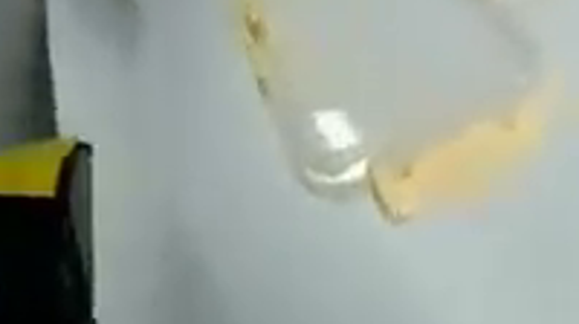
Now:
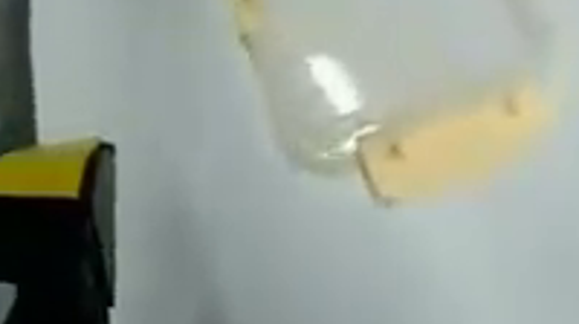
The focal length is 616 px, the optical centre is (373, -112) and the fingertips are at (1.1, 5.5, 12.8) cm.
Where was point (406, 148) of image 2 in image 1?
[414, 170]
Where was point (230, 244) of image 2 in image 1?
[255, 266]
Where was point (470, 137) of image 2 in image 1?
[472, 155]
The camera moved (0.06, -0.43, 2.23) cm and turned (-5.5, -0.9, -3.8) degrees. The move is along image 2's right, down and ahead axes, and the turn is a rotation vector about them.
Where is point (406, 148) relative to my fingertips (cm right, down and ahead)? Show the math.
In image 1: (414, 170)
Lens distortion: too large to triangulate
Depth ≈ 18.8 cm
Right of the camera ≈ 1.1 cm
Down from the camera ≈ 8.5 cm
From the fingertips = (right, down, depth) - fingertips = (1.1, 8.5, 18.8) - (1.1, 5.5, 12.8) = (0.0, 3.0, 6.0) cm
Between the fingers? no
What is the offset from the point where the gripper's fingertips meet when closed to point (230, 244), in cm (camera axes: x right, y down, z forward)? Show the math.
In image 1: (255, 266)
Lens distortion: too large to triangulate
Depth ≈ 17.4 cm
Right of the camera ≈ -4.7 cm
Down from the camera ≈ 11.7 cm
From the fingertips = (right, down, depth) - fingertips = (-4.7, 11.7, 17.4) - (1.1, 5.5, 12.8) = (-5.8, 6.2, 4.6) cm
Between the fingers? no
